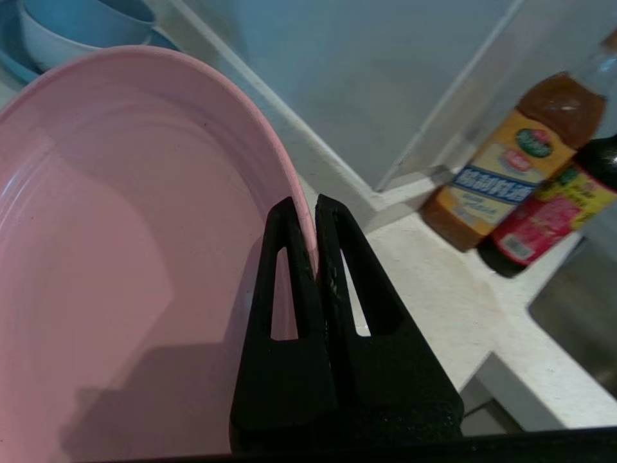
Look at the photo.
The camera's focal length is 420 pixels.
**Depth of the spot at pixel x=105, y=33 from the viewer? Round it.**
0.36 metres

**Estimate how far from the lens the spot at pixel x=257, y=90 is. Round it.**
0.49 metres

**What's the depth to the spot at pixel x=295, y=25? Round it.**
0.45 metres

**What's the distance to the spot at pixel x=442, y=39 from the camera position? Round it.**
0.35 metres

